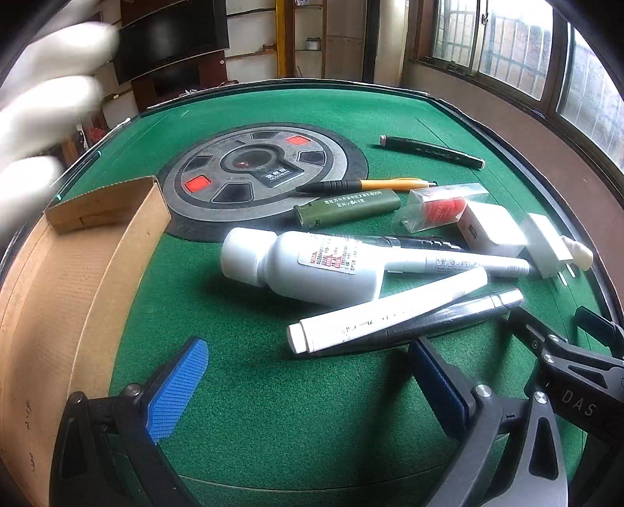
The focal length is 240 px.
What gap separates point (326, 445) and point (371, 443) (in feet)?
0.067

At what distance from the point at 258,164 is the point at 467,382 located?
9.17 inches

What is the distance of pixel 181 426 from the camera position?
8.7 centimetres

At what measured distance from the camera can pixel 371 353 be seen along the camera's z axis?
0.112 meters

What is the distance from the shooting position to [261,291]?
133 mm

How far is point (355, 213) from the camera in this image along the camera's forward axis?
16.2 cm

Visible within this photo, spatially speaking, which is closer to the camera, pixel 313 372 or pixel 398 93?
pixel 313 372

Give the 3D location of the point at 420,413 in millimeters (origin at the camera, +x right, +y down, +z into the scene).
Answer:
(54, 70, 92)

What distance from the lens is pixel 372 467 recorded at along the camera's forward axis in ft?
0.255

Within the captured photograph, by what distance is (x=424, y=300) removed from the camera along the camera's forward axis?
10.2 cm

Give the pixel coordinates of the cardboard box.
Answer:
(70, 281)

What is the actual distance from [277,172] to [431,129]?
291 mm

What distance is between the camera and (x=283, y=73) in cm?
163.3

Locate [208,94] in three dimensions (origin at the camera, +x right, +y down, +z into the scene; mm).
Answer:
(-262, -460, 465)

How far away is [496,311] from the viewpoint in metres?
0.108

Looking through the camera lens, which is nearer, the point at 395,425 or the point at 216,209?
the point at 395,425

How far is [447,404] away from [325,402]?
55mm

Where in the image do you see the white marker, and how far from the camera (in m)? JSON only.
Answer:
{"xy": [385, 307], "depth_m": 0.095}

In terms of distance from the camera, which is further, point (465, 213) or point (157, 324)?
point (465, 213)
